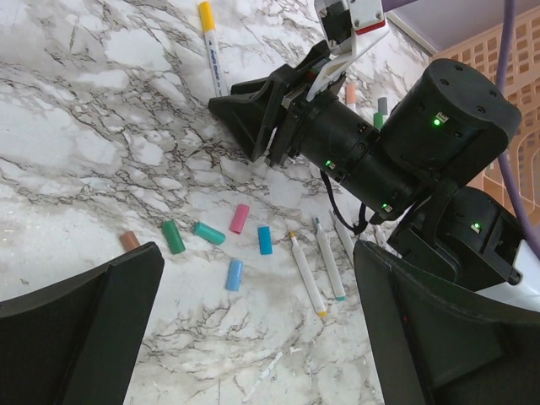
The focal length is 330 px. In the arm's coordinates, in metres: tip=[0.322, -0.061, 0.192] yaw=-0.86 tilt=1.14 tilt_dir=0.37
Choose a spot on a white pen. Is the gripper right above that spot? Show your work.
White pen: pixel (321, 236)
Spot straight below the gripper: (142, 254)
Offset right in the image ≈ 0.212 m
Offset up in the image ≈ 0.023 m
Image right, in the arm's axes = (cos(yaw), sin(yaw)) = (cos(-0.86), sin(-0.86)) = (0.652, -0.758)
Image up, in the arm's axes = (-sin(yaw), cos(yaw)) = (0.758, 0.652)
Move = offset right · image right + offset up · image up = 0.212 · (0.652, -0.758) + 0.023 · (0.758, 0.652) = (0.156, -0.146) m
Target = tip + move = (0.322, -0.061) + (0.156, -0.146) = (0.478, -0.207) m
Distance to move = √(0.156² + (-0.146)²) = 0.214 m
Lined up (within 0.02 m)? 0.214 ≥ 0.02, so no
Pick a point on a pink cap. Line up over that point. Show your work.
Pink cap: pixel (242, 210)
Spot straight below the gripper: (142, 254)
Offset right in the image ≈ 0.097 m
Offset up in the image ≈ 0.046 m
Image right, in the arm's axes = (cos(yaw), sin(yaw)) = (cos(-0.86), sin(-0.86)) = (0.652, -0.758)
Image up, in the arm's axes = (-sin(yaw), cos(yaw)) = (0.758, 0.652)
Move = offset right · image right + offset up · image up = 0.097 · (0.652, -0.758) + 0.046 · (0.758, 0.652) = (0.098, -0.044) m
Target = tip + move = (0.322, -0.061) + (0.098, -0.044) = (0.420, -0.105) m
Distance to move = √(0.098² + (-0.044)²) = 0.107 m
Lined up already (within 0.02 m)? 0.107 ≥ 0.02, so no
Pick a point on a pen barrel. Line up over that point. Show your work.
Pen barrel: pixel (218, 76)
Spot straight below the gripper: (142, 254)
Offset right in the image ≈ 0.066 m
Offset up in the image ≈ 0.189 m
Image right, in the arm's axes = (cos(yaw), sin(yaw)) = (cos(-0.86), sin(-0.86)) = (0.652, -0.758)
Image up, in the arm's axes = (-sin(yaw), cos(yaw)) = (0.758, 0.652)
Move = offset right · image right + offset up · image up = 0.066 · (0.652, -0.758) + 0.189 · (0.758, 0.652) = (0.186, 0.073) m
Target = tip + move = (0.322, -0.061) + (0.186, 0.073) = (0.508, 0.012) m
Distance to move = √(0.186² + 0.073²) = 0.200 m
Lined up already (within 0.02 m)? 0.200 ≥ 0.02, so no
